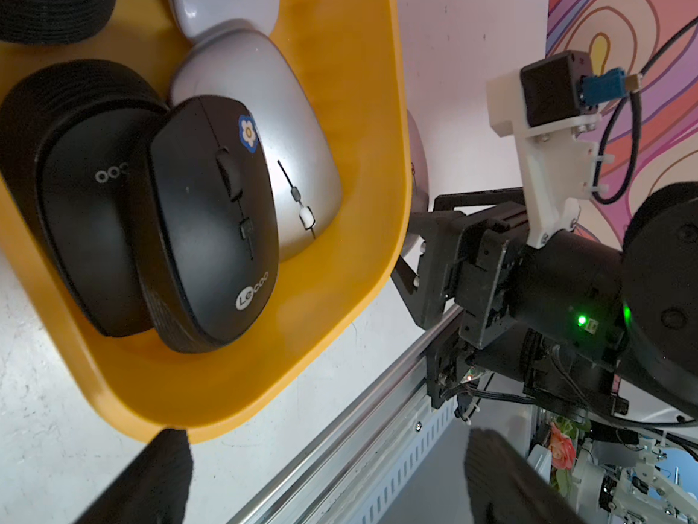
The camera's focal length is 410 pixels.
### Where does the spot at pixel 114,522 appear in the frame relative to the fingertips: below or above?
below

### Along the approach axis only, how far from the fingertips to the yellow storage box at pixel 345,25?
about 15.6 cm

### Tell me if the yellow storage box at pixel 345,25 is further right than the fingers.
yep

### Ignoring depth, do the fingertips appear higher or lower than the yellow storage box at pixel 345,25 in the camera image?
lower

